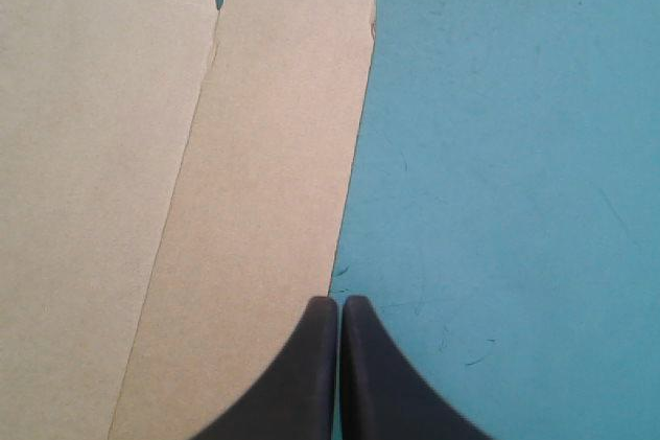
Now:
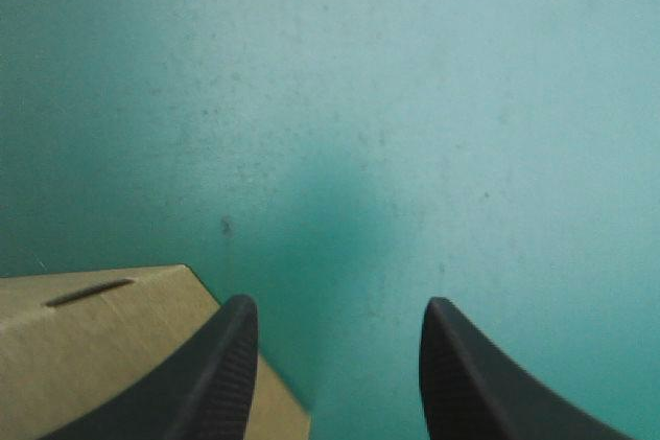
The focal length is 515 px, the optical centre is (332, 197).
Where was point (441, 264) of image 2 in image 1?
[541, 43]
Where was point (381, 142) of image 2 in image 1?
out of view
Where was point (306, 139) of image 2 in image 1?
out of view
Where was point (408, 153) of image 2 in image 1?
out of view
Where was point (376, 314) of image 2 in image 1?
[480, 70]
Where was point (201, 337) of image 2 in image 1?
on the gripper
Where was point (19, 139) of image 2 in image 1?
out of view
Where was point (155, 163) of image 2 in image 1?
out of view
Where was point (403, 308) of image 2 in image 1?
[504, 70]
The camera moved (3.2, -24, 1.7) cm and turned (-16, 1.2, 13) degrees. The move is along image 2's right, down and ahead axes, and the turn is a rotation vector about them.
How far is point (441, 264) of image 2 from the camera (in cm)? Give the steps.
In image 1: (541, 43)
Lens distortion: small
Corrected for the turn = (541, 43) rotated by (16, -1.2, -13) degrees = (496, -181)
Parallax in y = -181 - 264 = -445 px
Pixels from centre = -181 - 197 = -378 px
Depth = (focal length * move down - pixels from centre * move ahead) / parallax = (515 * (-24) - (-378) * 1.7) / (-445) = (-12360 - (-642.6)) / (-445) = -11717.4 / (-445) = 26.3 cm
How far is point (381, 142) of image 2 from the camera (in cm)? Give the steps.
In image 1: out of view, so can't triangulate
Estimated depth ≈ 26.1 cm
